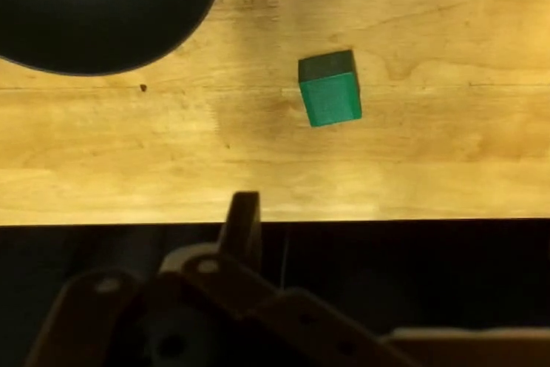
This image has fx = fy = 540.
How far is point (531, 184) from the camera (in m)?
0.48
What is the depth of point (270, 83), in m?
0.40
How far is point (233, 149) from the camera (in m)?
0.45
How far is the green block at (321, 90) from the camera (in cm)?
37.9
